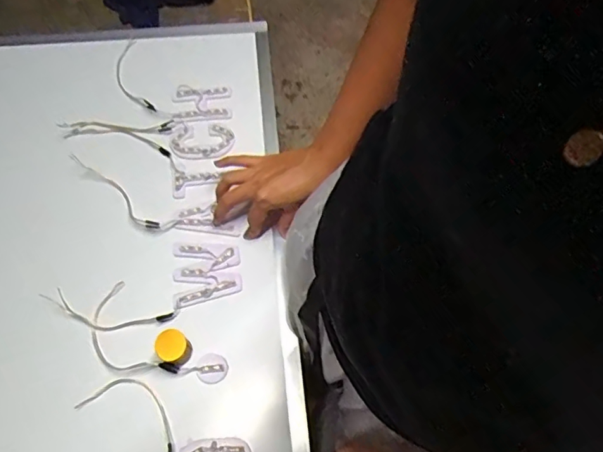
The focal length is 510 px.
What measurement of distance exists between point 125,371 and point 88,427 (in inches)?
2.77

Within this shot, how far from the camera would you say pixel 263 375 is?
57.3 centimetres

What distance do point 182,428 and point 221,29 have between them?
56.6 centimetres

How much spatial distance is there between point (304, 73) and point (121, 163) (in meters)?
1.08

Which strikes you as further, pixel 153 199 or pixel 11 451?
pixel 153 199

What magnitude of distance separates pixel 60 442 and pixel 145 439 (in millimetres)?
94

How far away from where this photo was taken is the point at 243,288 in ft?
1.97

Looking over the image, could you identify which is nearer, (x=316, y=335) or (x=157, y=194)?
(x=316, y=335)

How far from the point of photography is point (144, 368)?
556 millimetres

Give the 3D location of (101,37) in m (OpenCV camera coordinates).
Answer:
(-0.298, -0.281, 0.745)

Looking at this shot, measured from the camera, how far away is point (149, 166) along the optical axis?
2.526 ft

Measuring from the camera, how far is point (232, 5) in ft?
2.65

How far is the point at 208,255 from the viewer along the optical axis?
24.18 inches

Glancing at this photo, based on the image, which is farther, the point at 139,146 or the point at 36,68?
the point at 36,68

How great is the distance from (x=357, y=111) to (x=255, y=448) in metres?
0.37

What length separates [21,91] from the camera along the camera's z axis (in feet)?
2.85

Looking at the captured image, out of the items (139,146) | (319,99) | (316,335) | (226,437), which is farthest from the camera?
(319,99)

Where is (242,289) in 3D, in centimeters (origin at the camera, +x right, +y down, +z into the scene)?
(-7.0, 7.6, 60.1)

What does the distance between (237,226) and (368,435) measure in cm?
28.9

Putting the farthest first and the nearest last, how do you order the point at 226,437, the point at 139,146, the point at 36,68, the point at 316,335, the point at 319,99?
1. the point at 319,99
2. the point at 36,68
3. the point at 139,146
4. the point at 226,437
5. the point at 316,335

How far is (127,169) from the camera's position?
75.4cm

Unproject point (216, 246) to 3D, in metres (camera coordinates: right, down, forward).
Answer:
(-0.104, 0.025, 0.619)

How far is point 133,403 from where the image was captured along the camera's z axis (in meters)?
0.55
